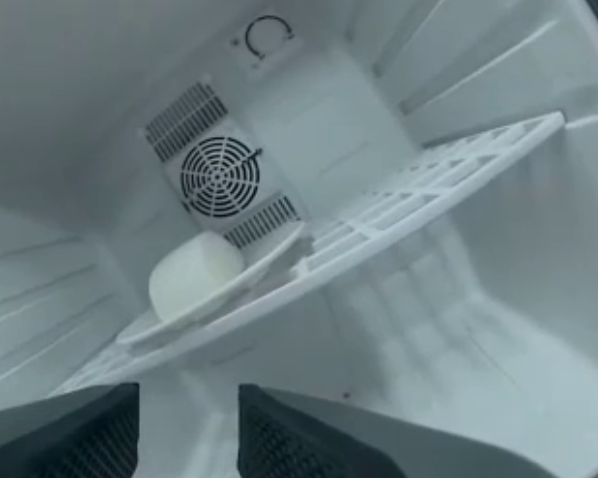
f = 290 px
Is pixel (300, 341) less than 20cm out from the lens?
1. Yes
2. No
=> 2.
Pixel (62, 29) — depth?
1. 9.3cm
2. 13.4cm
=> 2.
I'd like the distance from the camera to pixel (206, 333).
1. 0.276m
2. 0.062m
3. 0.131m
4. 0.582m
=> 3.
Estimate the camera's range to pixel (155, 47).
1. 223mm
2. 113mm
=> 1.
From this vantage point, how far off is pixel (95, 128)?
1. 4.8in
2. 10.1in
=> 2.
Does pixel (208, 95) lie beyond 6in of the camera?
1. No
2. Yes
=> 2.
